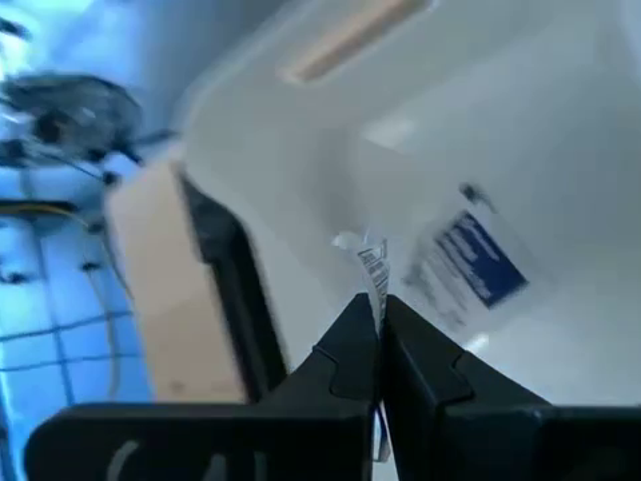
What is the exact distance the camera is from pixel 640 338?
5.59 inches

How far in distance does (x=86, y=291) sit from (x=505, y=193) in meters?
1.841

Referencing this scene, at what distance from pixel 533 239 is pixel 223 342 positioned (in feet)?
0.595

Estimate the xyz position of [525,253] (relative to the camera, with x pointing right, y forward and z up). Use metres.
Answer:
(0.079, 0.162, -0.005)

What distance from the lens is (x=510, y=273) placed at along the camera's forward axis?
0.166 metres

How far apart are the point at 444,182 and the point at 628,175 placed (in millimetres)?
65

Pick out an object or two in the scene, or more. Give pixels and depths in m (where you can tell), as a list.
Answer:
- small white packet (375, 269)
- blue-marked packet (473, 261): 0.174 m

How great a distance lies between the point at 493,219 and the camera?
0.169 metres

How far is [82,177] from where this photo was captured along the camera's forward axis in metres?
1.642

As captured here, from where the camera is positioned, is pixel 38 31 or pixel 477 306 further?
pixel 38 31

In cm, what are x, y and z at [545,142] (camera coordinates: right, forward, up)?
(8.4, 15.7, 3.6)

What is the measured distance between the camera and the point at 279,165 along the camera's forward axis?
197 millimetres

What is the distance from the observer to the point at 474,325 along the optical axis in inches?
6.87

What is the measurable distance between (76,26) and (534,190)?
194.2 cm

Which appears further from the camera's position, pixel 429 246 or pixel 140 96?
pixel 140 96

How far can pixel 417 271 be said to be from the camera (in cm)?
18.8

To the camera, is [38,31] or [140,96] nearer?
[140,96]

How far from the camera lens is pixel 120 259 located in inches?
12.45
